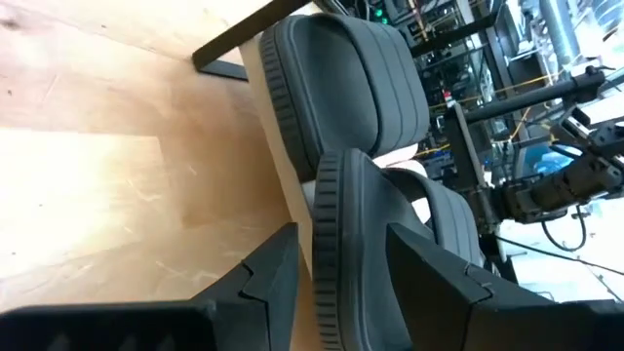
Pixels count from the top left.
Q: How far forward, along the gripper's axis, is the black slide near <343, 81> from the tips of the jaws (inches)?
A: 3.9
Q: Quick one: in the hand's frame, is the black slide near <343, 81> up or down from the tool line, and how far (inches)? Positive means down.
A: -1.8
